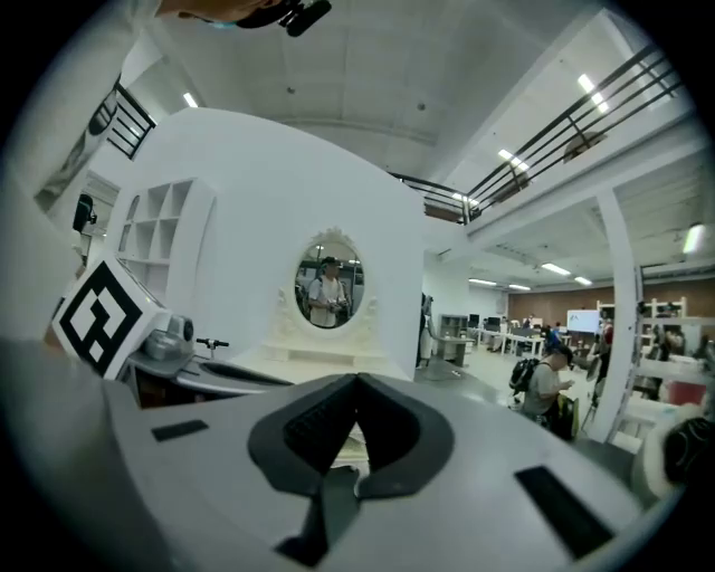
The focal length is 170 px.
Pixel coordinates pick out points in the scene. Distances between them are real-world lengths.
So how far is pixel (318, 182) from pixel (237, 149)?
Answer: about 890 millimeters
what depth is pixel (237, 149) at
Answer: about 1020 millimeters
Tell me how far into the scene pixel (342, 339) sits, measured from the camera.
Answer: about 1008 millimeters
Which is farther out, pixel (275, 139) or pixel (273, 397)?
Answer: pixel (275, 139)
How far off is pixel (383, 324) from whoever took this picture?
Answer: about 1060 millimeters
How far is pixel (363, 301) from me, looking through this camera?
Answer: about 1042 millimeters
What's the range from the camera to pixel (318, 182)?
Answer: about 1073 millimeters
